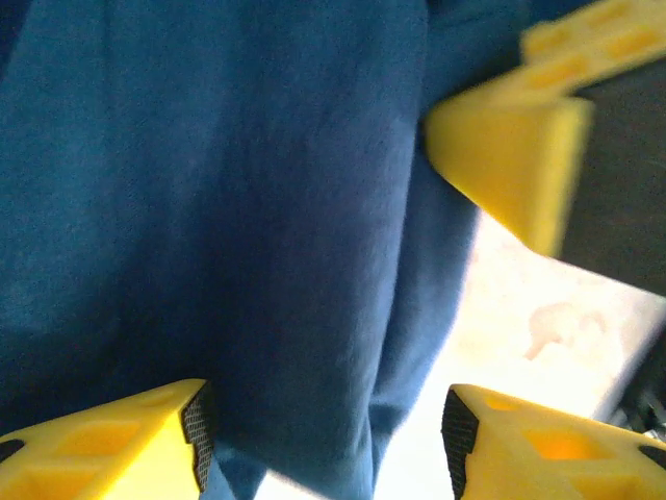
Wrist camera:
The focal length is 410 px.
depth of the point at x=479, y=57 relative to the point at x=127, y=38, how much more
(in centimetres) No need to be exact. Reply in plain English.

That's about 2cm.

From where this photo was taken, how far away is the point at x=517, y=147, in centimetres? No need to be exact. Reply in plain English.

That's 8cm.

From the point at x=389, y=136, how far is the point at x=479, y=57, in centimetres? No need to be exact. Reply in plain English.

roughly 4cm

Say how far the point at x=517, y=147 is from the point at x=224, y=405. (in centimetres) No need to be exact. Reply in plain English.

It comes to 9cm.

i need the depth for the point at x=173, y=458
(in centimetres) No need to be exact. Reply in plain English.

Somewhere near 7cm.

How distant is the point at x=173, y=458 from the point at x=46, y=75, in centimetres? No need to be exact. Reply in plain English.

That's roughly 7cm.

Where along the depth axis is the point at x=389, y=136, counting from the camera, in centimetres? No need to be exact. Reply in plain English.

9cm from the camera.

